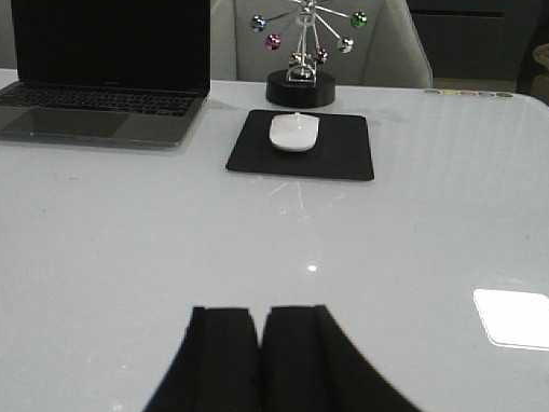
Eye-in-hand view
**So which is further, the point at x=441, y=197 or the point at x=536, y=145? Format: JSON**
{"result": "point at x=536, y=145"}

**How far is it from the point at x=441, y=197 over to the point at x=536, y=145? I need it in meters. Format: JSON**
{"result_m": 0.219}

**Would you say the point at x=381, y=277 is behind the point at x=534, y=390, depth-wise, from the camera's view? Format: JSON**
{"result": true}

